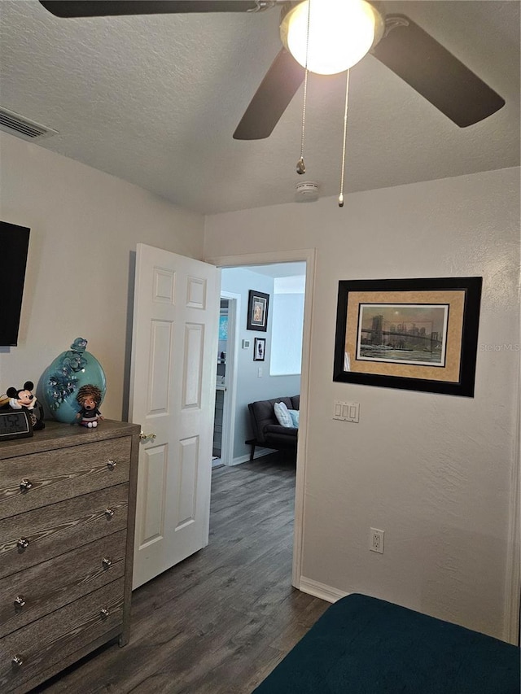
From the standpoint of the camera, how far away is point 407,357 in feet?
8.27

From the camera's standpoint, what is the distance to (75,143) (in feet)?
7.28

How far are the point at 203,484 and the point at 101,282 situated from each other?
159cm

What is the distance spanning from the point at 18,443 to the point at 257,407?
4.07 meters

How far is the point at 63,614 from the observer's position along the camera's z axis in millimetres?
1956

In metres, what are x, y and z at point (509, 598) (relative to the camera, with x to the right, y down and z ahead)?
(1.21, 1.23, 2.20)

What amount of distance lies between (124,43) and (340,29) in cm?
80

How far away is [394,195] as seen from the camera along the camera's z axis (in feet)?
8.49

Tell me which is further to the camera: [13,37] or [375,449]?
[375,449]

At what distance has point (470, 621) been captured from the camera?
7.54 ft

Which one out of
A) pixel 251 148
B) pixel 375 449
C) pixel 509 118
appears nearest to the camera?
pixel 509 118

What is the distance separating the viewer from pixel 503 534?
2.24 metres

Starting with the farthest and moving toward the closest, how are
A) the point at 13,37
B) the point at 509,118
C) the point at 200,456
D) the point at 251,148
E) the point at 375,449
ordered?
the point at 200,456
the point at 375,449
the point at 251,148
the point at 509,118
the point at 13,37

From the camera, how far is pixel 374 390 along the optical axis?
2627 millimetres

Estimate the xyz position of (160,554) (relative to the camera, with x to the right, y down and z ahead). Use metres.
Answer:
(-0.64, 1.32, 2.88)

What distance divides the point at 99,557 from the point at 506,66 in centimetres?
253

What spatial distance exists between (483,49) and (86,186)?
78.9 inches

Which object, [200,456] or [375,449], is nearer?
[375,449]

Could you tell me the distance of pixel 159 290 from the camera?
276 cm

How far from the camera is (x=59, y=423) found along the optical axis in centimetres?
222

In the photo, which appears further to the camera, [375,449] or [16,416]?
[375,449]

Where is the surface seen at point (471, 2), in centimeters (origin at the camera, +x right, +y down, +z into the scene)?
(56, -91, 119)

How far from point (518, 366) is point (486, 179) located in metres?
0.96
